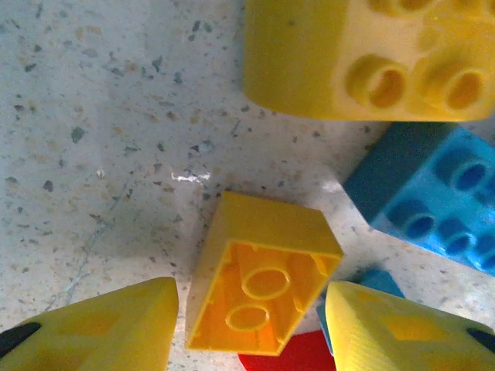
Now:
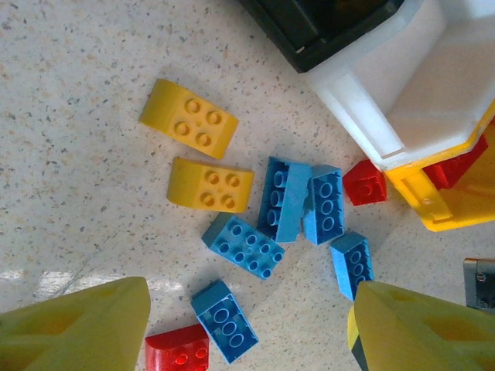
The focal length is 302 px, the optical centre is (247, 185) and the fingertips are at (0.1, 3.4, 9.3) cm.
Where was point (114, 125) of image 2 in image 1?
out of view
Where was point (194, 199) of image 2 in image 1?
[329, 87]
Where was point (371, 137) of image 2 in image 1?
out of view
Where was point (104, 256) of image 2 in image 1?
[121, 237]
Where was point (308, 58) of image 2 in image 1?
out of view
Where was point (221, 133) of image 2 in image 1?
out of view
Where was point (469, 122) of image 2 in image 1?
out of view
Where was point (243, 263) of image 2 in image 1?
[462, 256]
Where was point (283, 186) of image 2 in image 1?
out of view
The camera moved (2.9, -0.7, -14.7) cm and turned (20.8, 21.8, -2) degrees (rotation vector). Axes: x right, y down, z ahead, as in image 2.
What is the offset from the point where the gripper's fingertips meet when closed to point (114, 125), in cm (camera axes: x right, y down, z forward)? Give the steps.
Match in image 1: out of view, so can't triangulate
Depth ≈ 19.2 cm
Right of the camera = (x - centre x) · depth / focal length = (114 - 247) · 19.2 / 302 = -8.5 cm
Down from the camera = (y - centre y) · depth / focal length = (125 - 185) · 19.2 / 302 = -3.8 cm
Offset = (right, down, depth) - fingertips = (-8.5, -3.8, 19.2) - (0.1, 3.4, 9.3) = (-8.6, -7.2, 9.9) cm
Between the fingers? no
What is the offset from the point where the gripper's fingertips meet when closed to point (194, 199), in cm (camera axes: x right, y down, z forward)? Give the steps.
Match in image 1: (329, 87)
Lens distortion: small
With the camera's turn undone = (329, 87) rotated by (-20.8, -21.8, 2) degrees = (211, 203)
Parallax in x = 211 - 194 = 17 px
Pixels from centre = 211 - 247 = -36 px
Depth = (focal length · move right - pixels from centre · move ahead) / parallax = (302 · 2.9 - (-36) · (-14.7)) / 17 = (875.8 - 529.2) / 17 = 346.6 / 17 = 20.4 cm
Right of the camera = (x - centre x) · depth / focal length = (194 - 247) · 20.4 / 302 = -3.6 cm
Down from the camera = (y - centre y) · depth / focal length = (199 - 185) · 20.4 / 302 = 0.9 cm
Offset = (right, down, depth) - fingertips = (-3.6, 0.9, 20.4) - (0.1, 3.4, 9.3) = (-3.7, -2.5, 11.1) cm
Between the fingers? no
